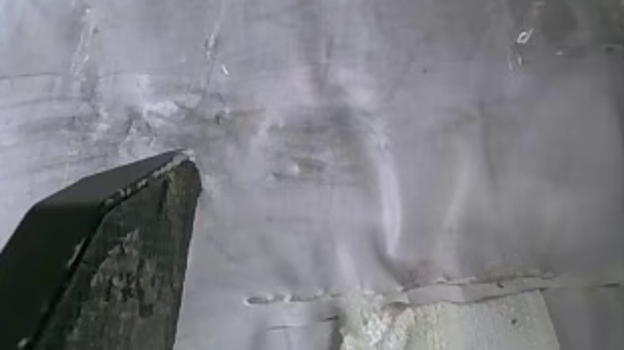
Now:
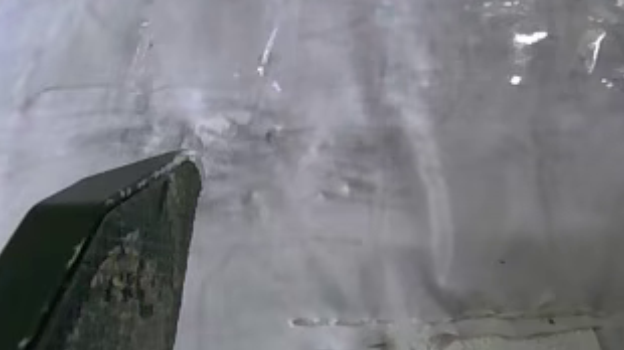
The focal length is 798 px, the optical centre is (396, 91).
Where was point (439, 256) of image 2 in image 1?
[389, 229]
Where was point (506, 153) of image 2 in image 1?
[452, 127]
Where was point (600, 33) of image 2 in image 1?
[542, 5]
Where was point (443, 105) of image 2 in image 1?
[390, 82]
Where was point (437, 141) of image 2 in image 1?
[385, 117]
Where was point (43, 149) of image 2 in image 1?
out of view
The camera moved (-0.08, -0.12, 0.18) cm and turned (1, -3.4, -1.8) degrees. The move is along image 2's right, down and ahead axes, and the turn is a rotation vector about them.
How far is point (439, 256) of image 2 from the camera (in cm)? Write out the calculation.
In image 1: (389, 229)
Lens distortion: small
Corrected for the turn = (389, 229) rotated by (-1, 3.4, 1.8) degrees = (432, 244)
Shift in y = 244 - 256 = -12 px
Pixels from centre = 244 - 91 = 153 px
Depth = (focal length * move down - pixels from centre * move ahead) / shift = (798 * (-0.12) - 153 * 0.18) / (-12) = (-95.76 - 27.54) / (-12) = -123.3 / (-12) = 10.3 cm
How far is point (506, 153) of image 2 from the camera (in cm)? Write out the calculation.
In image 1: (452, 127)
Lens distortion: small
Corrected for the turn = (452, 127) rotated by (-1, 3.4, 1.8) degrees = (499, 144)
Shift in y = 144 - 153 = -9 px, too small to triangulate
Estimated depth ≈ 11.6 cm
